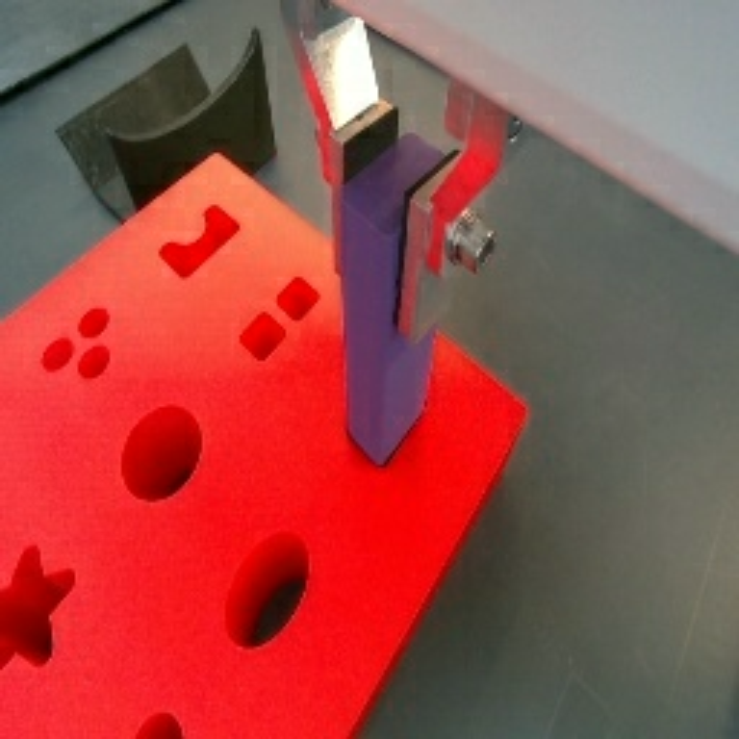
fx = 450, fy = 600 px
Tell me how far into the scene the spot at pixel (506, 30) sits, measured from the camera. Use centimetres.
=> About 7.1 centimetres.
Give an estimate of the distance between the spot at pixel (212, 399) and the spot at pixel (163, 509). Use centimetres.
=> About 4.2 centimetres.
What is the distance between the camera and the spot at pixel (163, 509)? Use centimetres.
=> About 18.7 centimetres.
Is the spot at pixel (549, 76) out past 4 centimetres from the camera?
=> Yep.
